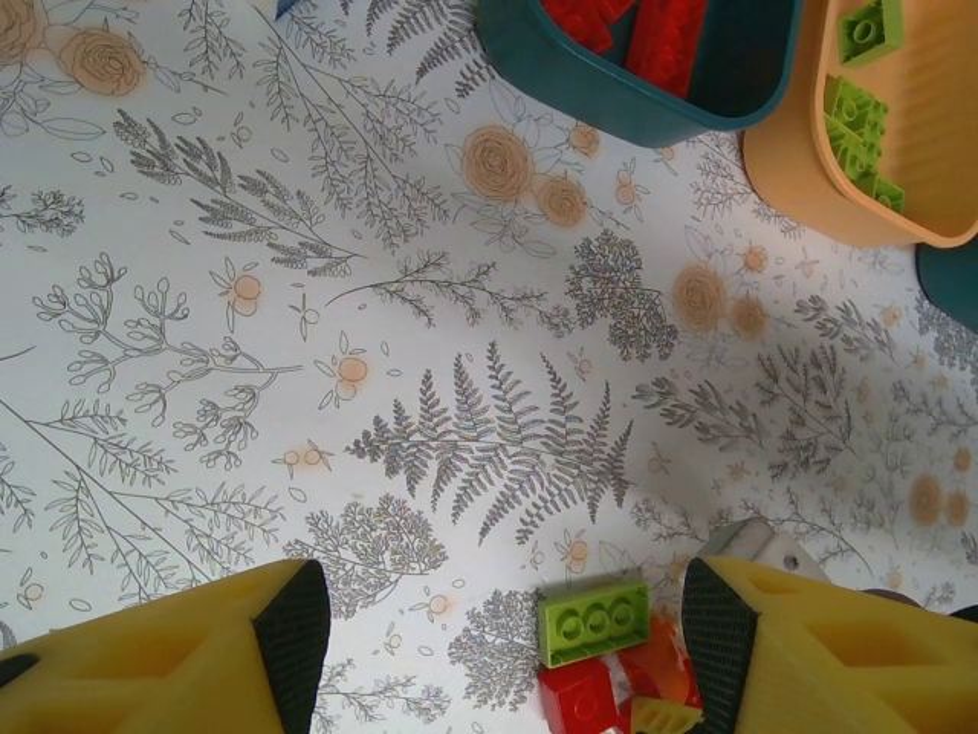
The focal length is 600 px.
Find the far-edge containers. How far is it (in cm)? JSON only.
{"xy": [589, 69], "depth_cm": 26.3}
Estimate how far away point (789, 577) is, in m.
0.080
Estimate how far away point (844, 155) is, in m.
0.397
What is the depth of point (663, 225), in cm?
35.0
